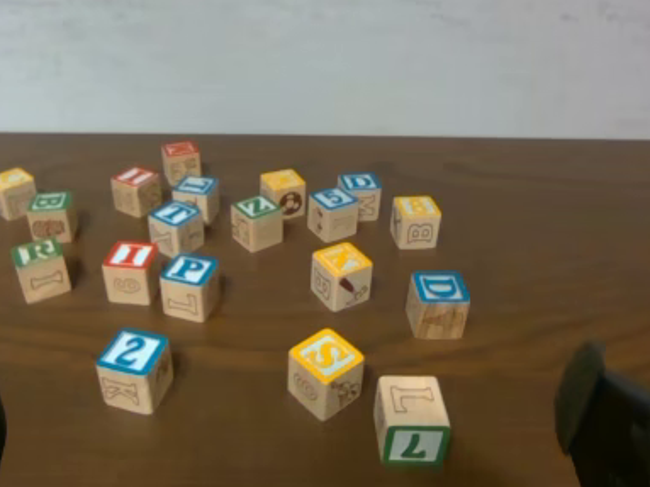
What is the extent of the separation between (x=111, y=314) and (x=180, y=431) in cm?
10.7

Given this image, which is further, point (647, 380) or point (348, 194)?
point (348, 194)

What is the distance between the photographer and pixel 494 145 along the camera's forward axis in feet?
1.984

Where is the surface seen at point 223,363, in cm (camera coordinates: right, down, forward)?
(-6.0, 7.0, 32.1)

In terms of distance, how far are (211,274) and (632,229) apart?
0.343 metres

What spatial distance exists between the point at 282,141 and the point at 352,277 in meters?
0.279

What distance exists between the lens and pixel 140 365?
27.5 centimetres

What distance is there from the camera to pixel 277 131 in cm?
60.7

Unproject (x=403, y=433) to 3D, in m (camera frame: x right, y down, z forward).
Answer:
(0.035, 0.087, 0.261)

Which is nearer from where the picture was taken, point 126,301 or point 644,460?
point 644,460

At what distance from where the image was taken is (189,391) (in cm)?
30.3

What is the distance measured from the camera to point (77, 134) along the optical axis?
1.939 feet

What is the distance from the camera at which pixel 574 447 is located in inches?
3.82

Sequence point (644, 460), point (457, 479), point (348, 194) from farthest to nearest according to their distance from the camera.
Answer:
point (348, 194) > point (457, 479) > point (644, 460)

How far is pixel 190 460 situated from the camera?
268 millimetres

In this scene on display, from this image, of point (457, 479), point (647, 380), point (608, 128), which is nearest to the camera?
point (457, 479)

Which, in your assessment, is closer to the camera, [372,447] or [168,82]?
[372,447]

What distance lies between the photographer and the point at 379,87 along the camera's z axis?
0.585 m

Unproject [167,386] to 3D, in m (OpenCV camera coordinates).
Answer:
(-0.087, 0.078, 0.300)

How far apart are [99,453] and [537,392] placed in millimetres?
234

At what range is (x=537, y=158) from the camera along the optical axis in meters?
0.578

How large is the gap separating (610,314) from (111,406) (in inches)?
12.37

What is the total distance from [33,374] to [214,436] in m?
0.117
